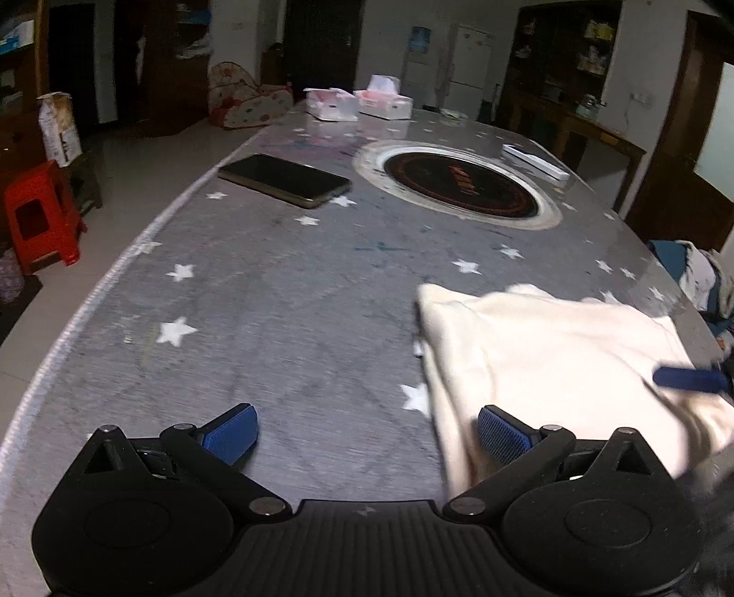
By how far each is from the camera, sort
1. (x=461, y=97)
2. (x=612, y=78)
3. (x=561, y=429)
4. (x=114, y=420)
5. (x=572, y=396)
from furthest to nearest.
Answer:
(x=461, y=97), (x=612, y=78), (x=572, y=396), (x=114, y=420), (x=561, y=429)

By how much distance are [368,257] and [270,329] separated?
0.351 ft

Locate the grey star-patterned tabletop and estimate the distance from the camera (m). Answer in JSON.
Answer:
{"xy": [283, 313], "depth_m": 0.218}

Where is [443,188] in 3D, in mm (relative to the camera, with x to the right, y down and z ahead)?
(100, -145, 430)

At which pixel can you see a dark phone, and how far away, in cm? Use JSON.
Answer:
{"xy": [285, 179], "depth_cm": 36.5}

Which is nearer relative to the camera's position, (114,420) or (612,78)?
(114,420)

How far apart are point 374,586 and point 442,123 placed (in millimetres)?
916

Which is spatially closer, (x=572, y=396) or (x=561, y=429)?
(x=561, y=429)

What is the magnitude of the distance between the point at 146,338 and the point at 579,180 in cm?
82.3

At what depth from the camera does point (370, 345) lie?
0.677 ft

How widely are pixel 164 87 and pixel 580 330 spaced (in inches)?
152.23

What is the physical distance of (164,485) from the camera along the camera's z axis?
0.184ft

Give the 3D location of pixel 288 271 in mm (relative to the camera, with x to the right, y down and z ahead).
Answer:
(-58, -21, 252)

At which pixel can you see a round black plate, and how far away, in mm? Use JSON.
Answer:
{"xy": [461, 182], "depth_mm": 461}

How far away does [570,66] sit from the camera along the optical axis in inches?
97.73

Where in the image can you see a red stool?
[42, 215]

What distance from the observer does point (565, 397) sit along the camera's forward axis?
6.53 inches

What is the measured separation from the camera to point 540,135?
2.94m

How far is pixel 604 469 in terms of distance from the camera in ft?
0.20

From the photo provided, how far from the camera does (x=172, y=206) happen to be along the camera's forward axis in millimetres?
323

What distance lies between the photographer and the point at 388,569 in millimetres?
42
